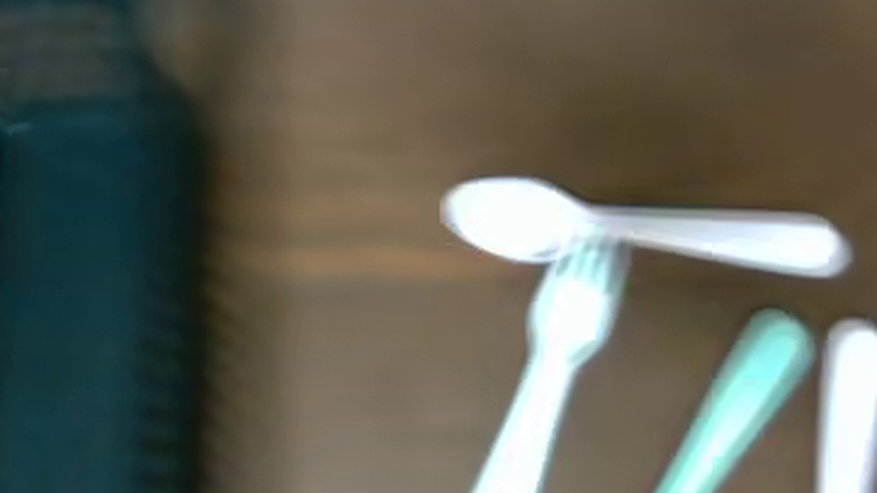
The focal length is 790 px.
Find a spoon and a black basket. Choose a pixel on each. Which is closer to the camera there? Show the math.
Spoon: pixel (513, 214), depth ≈ 33.9 cm
Black basket: pixel (1, 32), depth ≈ 30.0 cm
Comparison: 30.0 < 33.9
Closer to the camera: black basket
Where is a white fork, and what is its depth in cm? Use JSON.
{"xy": [858, 353], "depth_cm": 31.7}
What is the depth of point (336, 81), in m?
0.36
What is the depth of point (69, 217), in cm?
34.5
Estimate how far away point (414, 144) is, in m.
0.35
